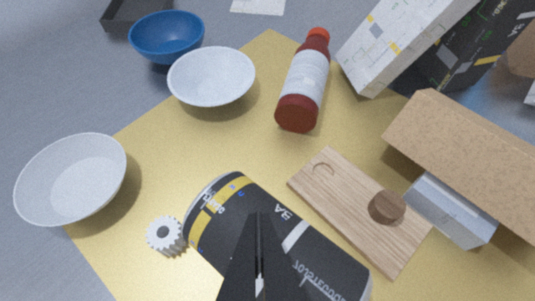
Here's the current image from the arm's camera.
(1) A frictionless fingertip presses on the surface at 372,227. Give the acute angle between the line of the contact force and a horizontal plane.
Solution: 90 deg.
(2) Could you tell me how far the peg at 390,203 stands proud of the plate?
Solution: 1.7 cm.
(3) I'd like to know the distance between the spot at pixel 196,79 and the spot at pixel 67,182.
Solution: 17.3 cm.
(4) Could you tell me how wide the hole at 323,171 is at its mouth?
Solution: 2.1 cm.
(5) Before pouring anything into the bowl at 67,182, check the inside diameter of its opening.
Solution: 8.8 cm.
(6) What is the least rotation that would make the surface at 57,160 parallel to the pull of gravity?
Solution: 34 deg.
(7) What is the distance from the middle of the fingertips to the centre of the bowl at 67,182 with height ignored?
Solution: 17.6 cm.
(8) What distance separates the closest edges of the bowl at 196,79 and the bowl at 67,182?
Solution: 7.3 cm.
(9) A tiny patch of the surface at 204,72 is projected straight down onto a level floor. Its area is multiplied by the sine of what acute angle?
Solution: 52 deg.
